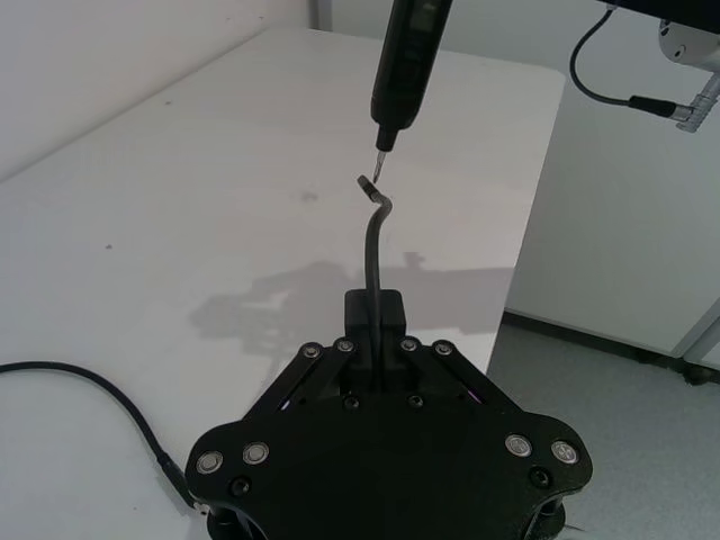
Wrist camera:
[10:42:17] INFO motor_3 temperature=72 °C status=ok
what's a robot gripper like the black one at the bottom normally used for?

it's used for grabbing and holding objects so a robot can move or work with them.

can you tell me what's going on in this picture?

a black gripper holds a thin, bent dark piece upright over a white table, with the metal tip of a dark pen-shaped tool right by its end.

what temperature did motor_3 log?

72 °C

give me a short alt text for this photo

black gripper holding a bent rod near a pointed tool

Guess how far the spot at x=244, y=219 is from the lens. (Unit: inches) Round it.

about 17 inches

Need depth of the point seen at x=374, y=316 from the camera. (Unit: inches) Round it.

about 6 inches

